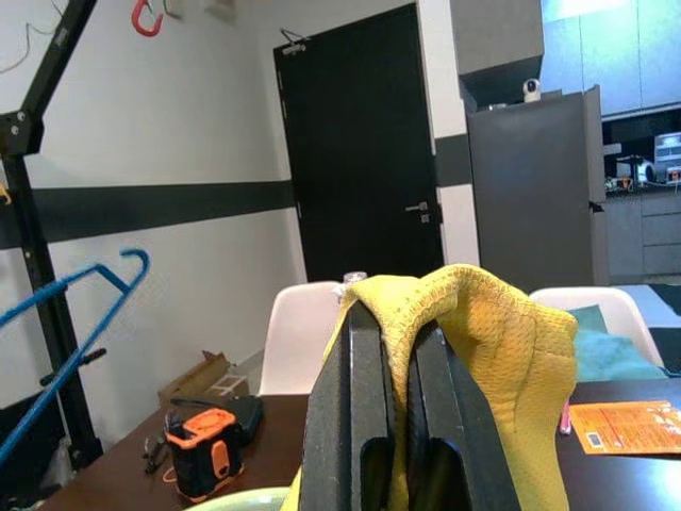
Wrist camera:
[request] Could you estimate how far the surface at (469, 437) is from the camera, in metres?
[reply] It's 0.068 m away.
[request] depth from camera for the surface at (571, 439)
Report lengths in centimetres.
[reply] Roughly 54.1 cm.
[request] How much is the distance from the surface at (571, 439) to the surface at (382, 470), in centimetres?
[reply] About 59.0 cm apart.
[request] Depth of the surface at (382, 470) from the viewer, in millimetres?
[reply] Looks like 68 mm.
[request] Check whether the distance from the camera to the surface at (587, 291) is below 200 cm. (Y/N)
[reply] Y
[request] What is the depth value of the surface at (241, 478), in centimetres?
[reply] 55.5 cm from the camera.
